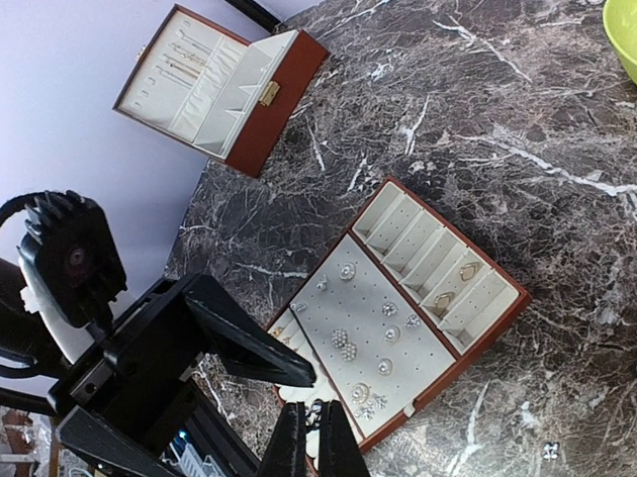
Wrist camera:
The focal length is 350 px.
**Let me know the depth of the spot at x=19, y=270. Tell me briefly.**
6.3 inches.

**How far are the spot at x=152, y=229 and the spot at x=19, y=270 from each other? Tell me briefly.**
Straight line: 21.1 inches.

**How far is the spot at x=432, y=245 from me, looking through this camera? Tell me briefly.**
Close to 9.5 inches.

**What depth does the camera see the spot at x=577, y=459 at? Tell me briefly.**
Roughly 5.4 inches.

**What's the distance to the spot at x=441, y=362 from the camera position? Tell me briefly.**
The spot at x=441, y=362 sits about 8.1 inches away.

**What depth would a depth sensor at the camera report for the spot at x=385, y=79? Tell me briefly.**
The camera is 14.6 inches from the spot at x=385, y=79.

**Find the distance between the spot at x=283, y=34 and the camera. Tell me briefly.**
About 18.9 inches from the camera.

